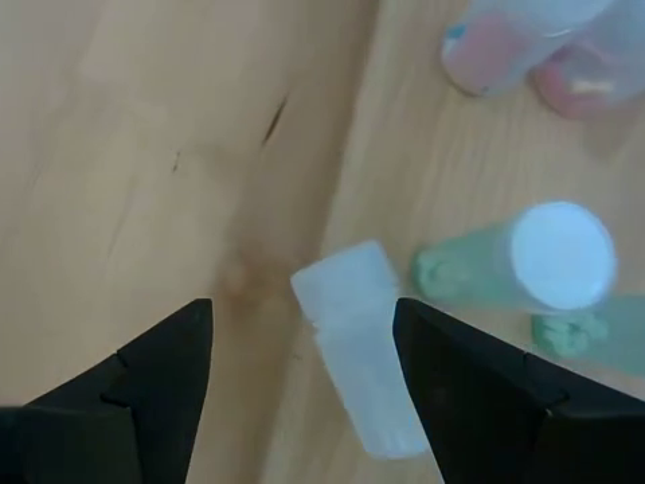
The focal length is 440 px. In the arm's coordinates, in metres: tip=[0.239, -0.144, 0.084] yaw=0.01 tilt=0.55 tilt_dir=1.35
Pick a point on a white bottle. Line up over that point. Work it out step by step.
White bottle: at (346, 288)
Spot straight below the gripper: (257, 325)
Gap right in the picture ≈ 0.025 m
Gap up in the picture ≈ 0.013 m
Picture right, in the arm's axes = (cos(yaw), sin(yaw)) = (cos(0.01), sin(0.01)) = (1.000, 0.010)
Picture up, in the arm's axes = (-sin(yaw), cos(yaw)) = (-0.010, 1.000)
Move = gap right · picture right + gap up · picture up = 0.025 · (1.000, 0.010) + 0.013 · (-0.010, 1.000) = (0.025, 0.013) m
Goal = tip + move = (0.239, -0.144) + (0.025, 0.013) = (0.264, -0.131) m
Length of the move = √(0.025² + 0.013²) = 0.028 m
Already lined up (within 0.02 m)? 0.028 ≥ 0.02, so no
